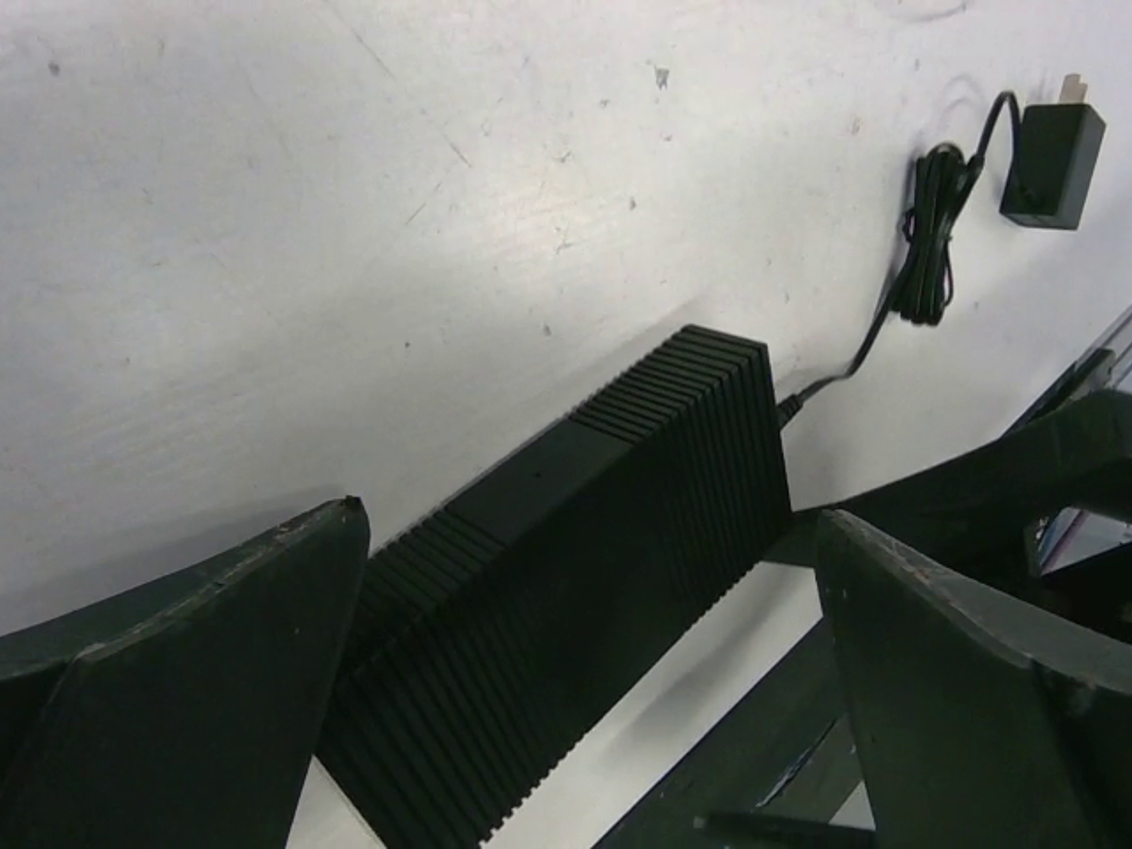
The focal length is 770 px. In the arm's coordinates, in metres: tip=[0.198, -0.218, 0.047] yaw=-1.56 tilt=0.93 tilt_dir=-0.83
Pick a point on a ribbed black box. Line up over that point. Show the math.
Ribbed black box: at (536, 593)
Going straight down, the gripper lands at: (501, 482)
Gap right in the picture ≈ -0.001 m
Gap up in the picture ≈ -0.022 m
Picture right, in the arm's axes = (cos(yaw), sin(yaw)) = (cos(-1.56), sin(-1.56)) = (0.011, -1.000)
Picture up, in the arm's axes = (-sin(yaw), cos(yaw)) = (1.000, 0.011)
Move = gap right * picture right + gap up * picture up = -0.001 * (0.011, -1.000) + (-0.022) * (1.000, 0.011) = (-0.022, 0.001) m
Goal = tip + move = (0.198, -0.218) + (-0.022, 0.001) = (0.176, -0.217) m
Distance to move = sqrt((-0.022)^2 + 0.001^2) = 0.022 m
Lined up before moving (within 0.02 m)? 0.022 >= 0.02, so no
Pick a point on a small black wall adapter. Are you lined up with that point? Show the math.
Small black wall adapter: at (1062, 128)
Going straight down, the gripper lands at: (501, 482)
Gap right in the picture ≈ 0.299 m
Gap up in the picture ≈ 0.086 m
Picture right, in the arm's axes = (cos(yaw), sin(yaw)) = (cos(-1.56), sin(-1.56)) = (0.011, -1.000)
Picture up, in the arm's axes = (-sin(yaw), cos(yaw)) = (1.000, 0.011)
Move = gap right * picture right + gap up * picture up = 0.299 * (0.011, -1.000) + 0.086 * (1.000, 0.011) = (0.089, -0.298) m
Goal = tip + move = (0.198, -0.218) + (0.089, -0.298) = (0.287, -0.516) m
Distance to move = sqrt(0.089^2 + (-0.298)^2) = 0.311 m
Lined up (within 0.02 m)? 0.311 >= 0.02, so no
